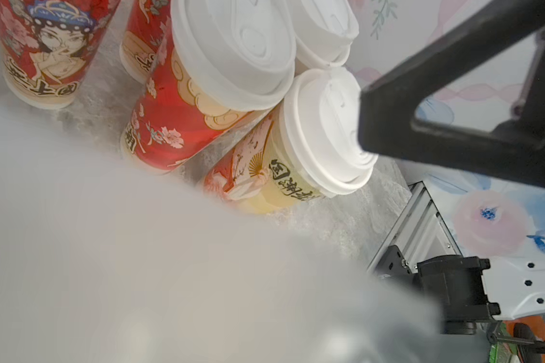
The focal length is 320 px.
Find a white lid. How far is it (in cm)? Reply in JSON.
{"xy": [231, 18], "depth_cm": 17.9}
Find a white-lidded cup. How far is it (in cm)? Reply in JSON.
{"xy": [298, 158], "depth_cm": 22.1}
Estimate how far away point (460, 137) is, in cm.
8.6
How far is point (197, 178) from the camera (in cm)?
35.7
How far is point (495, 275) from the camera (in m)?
0.364
